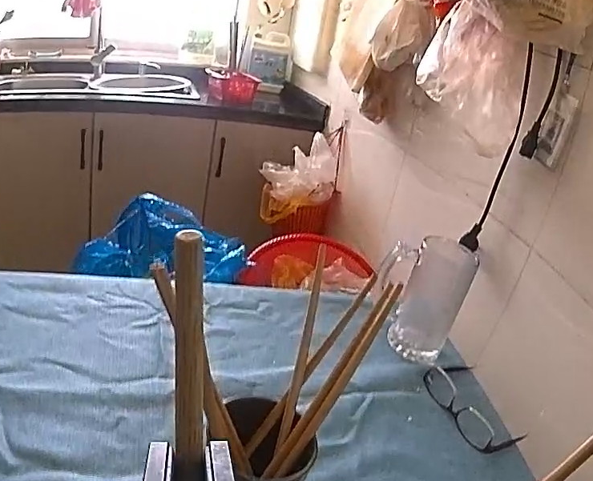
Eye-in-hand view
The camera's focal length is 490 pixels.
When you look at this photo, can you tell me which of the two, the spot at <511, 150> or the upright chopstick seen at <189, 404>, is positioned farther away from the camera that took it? the spot at <511, 150>
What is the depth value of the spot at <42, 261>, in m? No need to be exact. around 1.49 meters
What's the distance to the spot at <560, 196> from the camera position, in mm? around 672 millimeters
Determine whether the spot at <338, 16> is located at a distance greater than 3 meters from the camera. nope
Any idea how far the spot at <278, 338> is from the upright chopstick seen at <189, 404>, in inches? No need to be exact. around 20 inches
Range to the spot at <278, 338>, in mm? around 601 millimeters
